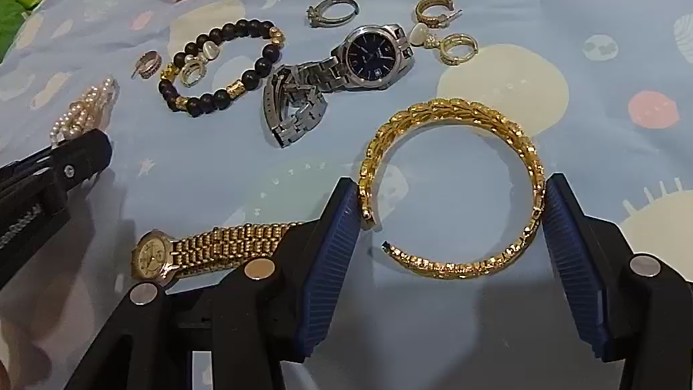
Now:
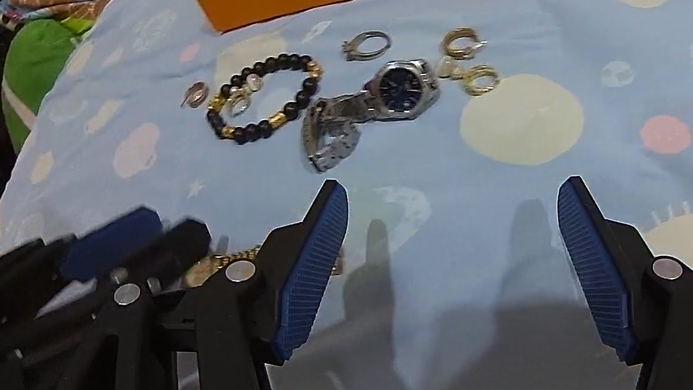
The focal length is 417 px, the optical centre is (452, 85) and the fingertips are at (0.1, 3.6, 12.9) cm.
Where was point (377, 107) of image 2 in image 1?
[346, 75]
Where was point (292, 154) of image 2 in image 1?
[251, 125]
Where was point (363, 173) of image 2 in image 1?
[331, 146]
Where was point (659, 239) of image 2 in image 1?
[652, 216]
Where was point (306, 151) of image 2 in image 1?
[268, 122]
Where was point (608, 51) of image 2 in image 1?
[590, 24]
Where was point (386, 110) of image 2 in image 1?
[356, 78]
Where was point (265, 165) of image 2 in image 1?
[221, 138]
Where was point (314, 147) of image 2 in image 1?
[276, 118]
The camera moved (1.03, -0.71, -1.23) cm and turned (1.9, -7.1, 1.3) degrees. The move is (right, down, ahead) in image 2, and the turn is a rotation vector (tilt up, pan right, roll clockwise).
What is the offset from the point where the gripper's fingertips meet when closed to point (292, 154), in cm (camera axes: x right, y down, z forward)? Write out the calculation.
Match in image 1: (251, 125)
Lens distortion: too large to triangulate
Depth ≈ 17.6 cm
Right of the camera ≈ -7.2 cm
Down from the camera ≈ 3.1 cm
Offset = (right, down, depth) − fingertips = (-7.2, 3.1, 17.6) − (0.1, 3.6, 12.9) = (-7.3, -0.5, 4.7) cm
Between the fingers? no
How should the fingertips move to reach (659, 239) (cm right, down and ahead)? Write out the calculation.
Match in image 1: (652, 216)
Lens distortion: noticeable, but triangulation still works here
Without the rotation = (652, 216) rotated by (-1.9, 7.1, -1.3) degrees = (726, 236)
Disparity in x = 726 − 659 = 67 px
Pixels from centre = 726 − 452 = 274 px
Depth = (focal length × move right − pixels from centre × move ahead) ÷ disparity = (417 × 1.03 − 274 × (-1.23)) ÷ 67 = (429.51 − (-337.02)) ÷ 67 = 766.53 ÷ 67 = 11.4 cm
Right of the camera ≈ 6.6 cm
Down from the camera ≈ 4.9 cm
Offset = (right, down, depth) − fingertips = (6.6, 4.9, 11.4) − (0.1, 3.6, 12.9) = (6.5, 1.3, -1.5) cm
Between the fingers? no
